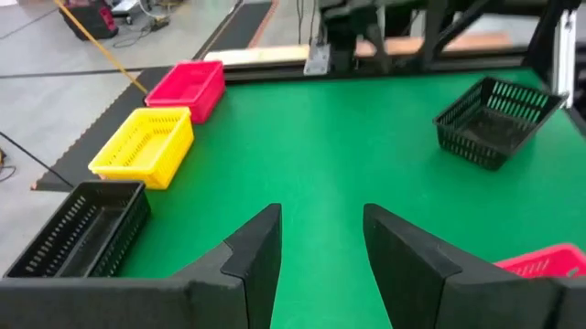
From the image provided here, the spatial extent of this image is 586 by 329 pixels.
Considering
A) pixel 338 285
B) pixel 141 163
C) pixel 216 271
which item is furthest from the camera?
pixel 141 163

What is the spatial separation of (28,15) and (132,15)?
2.04 metres

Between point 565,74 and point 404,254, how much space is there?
0.61 metres

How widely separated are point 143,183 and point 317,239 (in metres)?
0.26

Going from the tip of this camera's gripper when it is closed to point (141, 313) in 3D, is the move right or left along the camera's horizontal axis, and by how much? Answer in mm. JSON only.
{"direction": "left", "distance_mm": 29}

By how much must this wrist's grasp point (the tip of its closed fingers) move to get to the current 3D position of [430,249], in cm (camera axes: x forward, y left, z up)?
(-4.2, -2.1, 0.0)

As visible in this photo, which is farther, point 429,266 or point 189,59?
point 189,59

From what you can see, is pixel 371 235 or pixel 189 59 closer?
pixel 371 235

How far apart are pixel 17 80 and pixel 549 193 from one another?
4.16m

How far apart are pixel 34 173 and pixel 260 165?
7.407 ft

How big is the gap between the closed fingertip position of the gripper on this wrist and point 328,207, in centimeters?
30.9

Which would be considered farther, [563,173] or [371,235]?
[563,173]

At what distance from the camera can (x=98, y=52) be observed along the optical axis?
3.20m

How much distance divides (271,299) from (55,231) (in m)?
0.45

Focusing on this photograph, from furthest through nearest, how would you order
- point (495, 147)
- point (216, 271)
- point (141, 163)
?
point (141, 163), point (495, 147), point (216, 271)

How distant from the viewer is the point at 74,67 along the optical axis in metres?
3.00

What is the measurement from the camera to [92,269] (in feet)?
1.10

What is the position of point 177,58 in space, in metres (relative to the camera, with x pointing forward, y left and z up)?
(2.772, 1.112, 1.021)

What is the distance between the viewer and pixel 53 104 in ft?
8.23

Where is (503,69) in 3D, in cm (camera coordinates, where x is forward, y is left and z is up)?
(56.7, -40.1, 18.9)

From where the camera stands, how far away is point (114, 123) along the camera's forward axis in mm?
2162

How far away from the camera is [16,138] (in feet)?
7.30

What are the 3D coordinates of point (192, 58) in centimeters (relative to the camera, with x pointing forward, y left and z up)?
(272.9, 95.0, 101.2)

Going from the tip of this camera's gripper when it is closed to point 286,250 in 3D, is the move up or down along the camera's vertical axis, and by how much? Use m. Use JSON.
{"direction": "down", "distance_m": 0.088}

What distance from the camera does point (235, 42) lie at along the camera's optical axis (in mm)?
2802

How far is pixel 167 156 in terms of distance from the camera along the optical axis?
1.570 ft

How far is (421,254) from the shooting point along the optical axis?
0.07 m
